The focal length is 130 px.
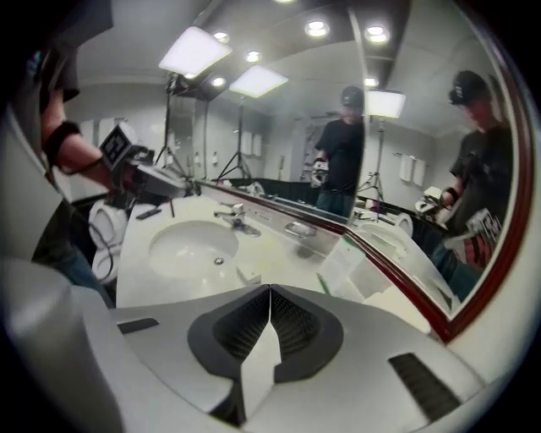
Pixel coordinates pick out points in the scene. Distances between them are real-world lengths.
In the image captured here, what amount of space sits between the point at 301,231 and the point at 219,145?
69.54 inches

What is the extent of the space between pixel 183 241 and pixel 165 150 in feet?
2.060

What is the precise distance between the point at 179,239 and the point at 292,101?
246.4 centimetres

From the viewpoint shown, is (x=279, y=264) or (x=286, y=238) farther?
(x=286, y=238)

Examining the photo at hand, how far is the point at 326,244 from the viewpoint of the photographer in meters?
0.430

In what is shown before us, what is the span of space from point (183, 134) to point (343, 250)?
221.9 cm

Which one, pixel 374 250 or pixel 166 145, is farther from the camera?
pixel 166 145

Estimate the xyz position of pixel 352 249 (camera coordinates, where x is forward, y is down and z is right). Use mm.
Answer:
(267, 72, 190)

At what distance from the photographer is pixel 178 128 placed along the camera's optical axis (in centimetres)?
136.6

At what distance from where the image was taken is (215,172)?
1650 mm

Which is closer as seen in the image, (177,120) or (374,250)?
(374,250)

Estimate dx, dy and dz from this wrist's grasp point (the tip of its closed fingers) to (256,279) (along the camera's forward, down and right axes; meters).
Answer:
(0.198, 0.102, -0.034)

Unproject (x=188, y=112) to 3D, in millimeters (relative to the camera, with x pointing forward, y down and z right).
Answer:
(1281, -1499, -1195)

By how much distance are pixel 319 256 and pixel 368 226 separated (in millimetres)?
610

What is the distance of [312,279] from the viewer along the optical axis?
33.7 cm

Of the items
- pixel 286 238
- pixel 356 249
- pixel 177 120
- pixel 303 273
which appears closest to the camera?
pixel 356 249

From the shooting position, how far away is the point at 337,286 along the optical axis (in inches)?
10.38

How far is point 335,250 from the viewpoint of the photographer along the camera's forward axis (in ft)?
1.049

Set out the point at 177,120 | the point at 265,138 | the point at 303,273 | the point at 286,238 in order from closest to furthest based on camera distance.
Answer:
the point at 303,273 < the point at 286,238 < the point at 177,120 < the point at 265,138

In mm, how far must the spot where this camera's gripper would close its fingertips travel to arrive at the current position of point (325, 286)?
274

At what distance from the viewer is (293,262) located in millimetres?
403

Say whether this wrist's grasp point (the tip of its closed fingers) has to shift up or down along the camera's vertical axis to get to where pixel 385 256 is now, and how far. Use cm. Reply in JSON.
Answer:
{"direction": "down", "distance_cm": 3.6}

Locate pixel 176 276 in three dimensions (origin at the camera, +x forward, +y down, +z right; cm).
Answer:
(38.2, 21.4, -35.9)

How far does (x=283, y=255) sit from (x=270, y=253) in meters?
0.046

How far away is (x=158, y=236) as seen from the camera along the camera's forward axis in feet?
1.480

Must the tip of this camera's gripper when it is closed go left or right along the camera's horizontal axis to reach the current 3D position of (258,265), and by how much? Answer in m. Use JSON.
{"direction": "left", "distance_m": 0.037}

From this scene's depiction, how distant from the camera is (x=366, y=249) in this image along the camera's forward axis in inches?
11.31
